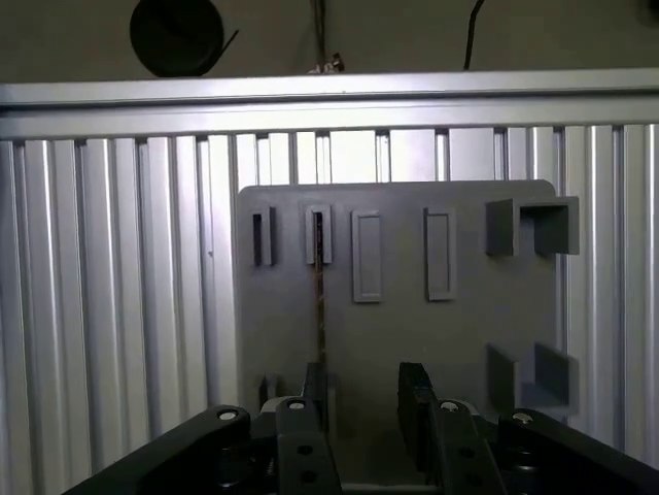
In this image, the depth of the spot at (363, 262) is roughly 25.5 centimetres.
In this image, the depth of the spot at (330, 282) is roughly 26.2 centimetres.
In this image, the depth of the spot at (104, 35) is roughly 103.9 centimetres.
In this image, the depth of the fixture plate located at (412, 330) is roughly 26.4 centimetres.
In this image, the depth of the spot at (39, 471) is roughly 27.0 centimetres.
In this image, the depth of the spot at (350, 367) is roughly 26.5 centimetres.
